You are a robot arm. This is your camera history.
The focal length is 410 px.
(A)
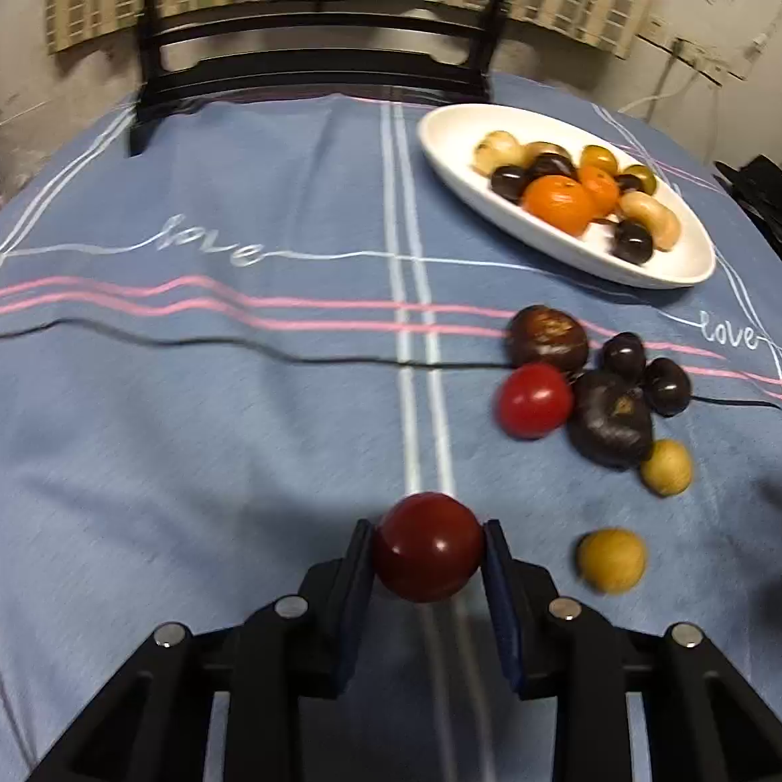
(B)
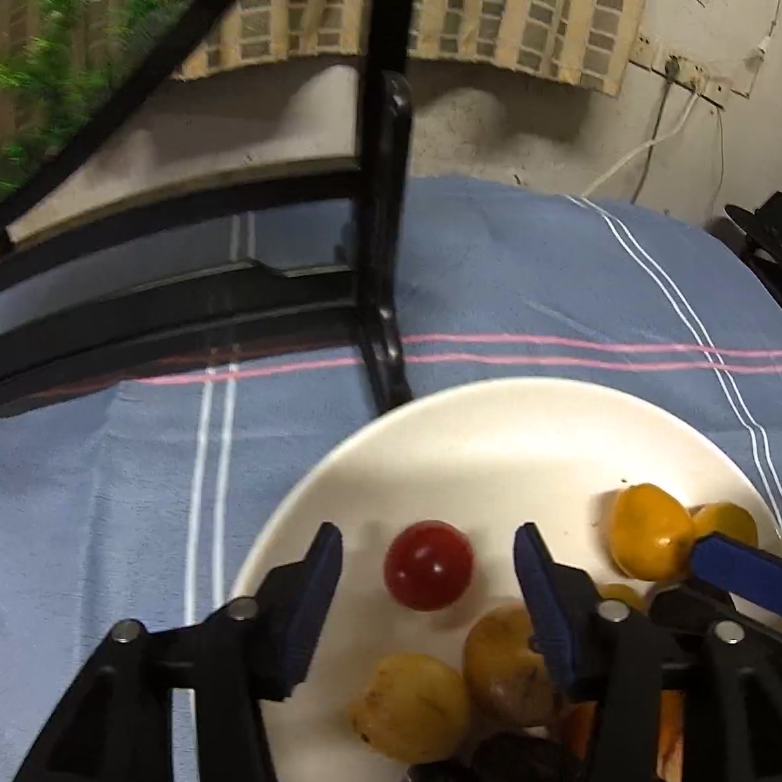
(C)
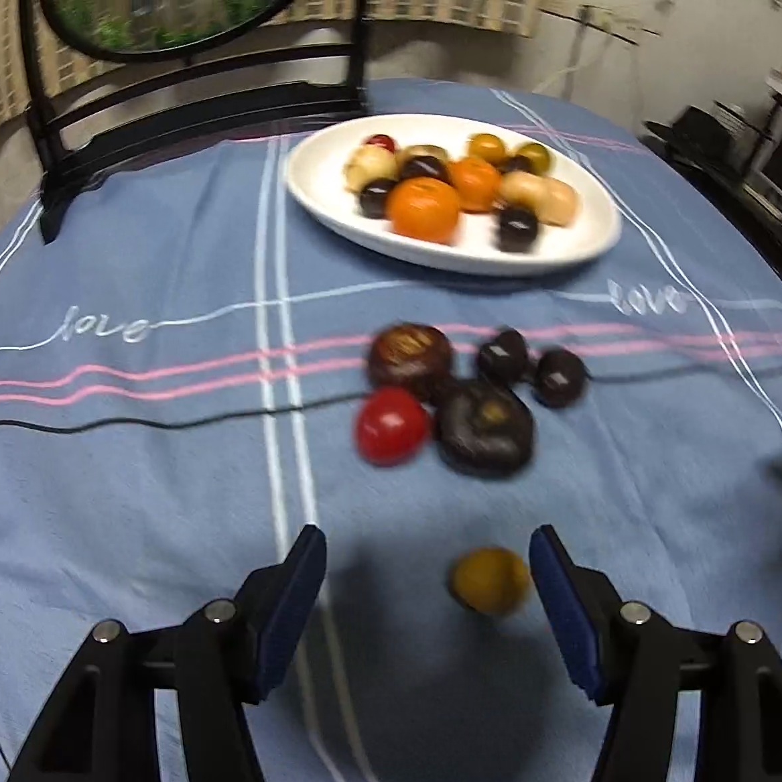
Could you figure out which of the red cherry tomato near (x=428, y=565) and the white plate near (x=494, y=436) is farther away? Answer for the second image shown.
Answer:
the white plate
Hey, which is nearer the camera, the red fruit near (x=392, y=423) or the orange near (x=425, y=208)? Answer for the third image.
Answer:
the red fruit
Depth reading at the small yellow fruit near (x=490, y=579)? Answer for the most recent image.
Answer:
13.8 cm
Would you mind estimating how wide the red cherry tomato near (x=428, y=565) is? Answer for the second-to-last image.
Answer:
3.1 cm
